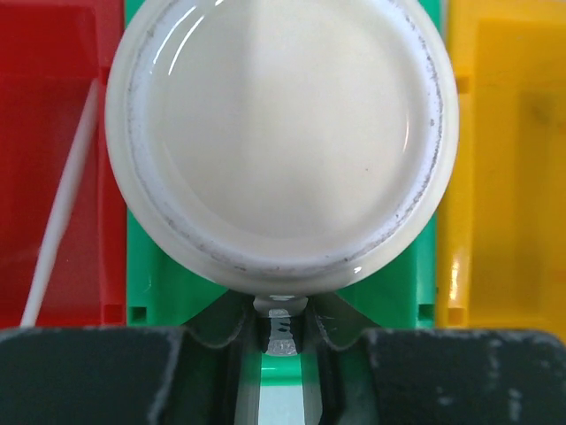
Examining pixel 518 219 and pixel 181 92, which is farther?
pixel 518 219

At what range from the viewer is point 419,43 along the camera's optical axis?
0.078m

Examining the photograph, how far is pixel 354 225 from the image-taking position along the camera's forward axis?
0.083 m

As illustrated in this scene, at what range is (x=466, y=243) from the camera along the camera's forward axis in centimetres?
13.4

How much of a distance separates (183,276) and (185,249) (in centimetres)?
10.3

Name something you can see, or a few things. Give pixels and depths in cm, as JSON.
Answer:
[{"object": "round white container", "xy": [281, 132], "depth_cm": 8.2}, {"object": "slim white toothbrush", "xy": [62, 204], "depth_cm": 17.5}, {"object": "red bin", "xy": [35, 88], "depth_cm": 19.8}, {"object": "green bin", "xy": [147, 283], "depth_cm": 13.0}]

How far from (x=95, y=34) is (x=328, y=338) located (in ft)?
0.457

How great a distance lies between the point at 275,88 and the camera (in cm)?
8.0

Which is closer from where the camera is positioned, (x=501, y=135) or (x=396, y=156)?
(x=396, y=156)

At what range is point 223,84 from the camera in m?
0.080

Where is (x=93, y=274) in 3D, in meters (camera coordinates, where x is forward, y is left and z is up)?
(0.203, 0.114, -0.035)

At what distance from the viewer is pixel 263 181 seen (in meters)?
0.083

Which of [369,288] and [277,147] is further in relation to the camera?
[369,288]

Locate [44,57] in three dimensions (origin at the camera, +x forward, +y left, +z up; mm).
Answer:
(172, 121, 79)

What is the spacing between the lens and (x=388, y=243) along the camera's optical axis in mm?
83

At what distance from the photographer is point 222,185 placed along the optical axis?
0.272ft

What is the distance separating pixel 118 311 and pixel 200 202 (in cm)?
7.7

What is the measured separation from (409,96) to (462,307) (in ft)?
0.306
